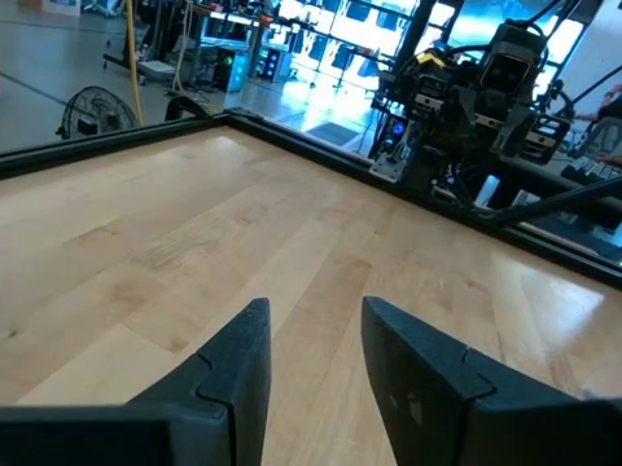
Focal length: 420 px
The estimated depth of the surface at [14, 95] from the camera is 277.4 centimetres.
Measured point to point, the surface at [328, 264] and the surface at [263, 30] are 426.1 centimetres apart.
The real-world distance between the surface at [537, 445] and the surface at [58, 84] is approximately 404.6 centimetres.
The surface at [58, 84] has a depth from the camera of 327.4 centimetres.
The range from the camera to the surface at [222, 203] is 47.7 centimetres.
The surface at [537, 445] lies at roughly 4.8 centimetres from the camera.
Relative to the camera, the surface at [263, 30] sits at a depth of 414.3 centimetres.
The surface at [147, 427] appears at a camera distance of 3.3 centimetres.
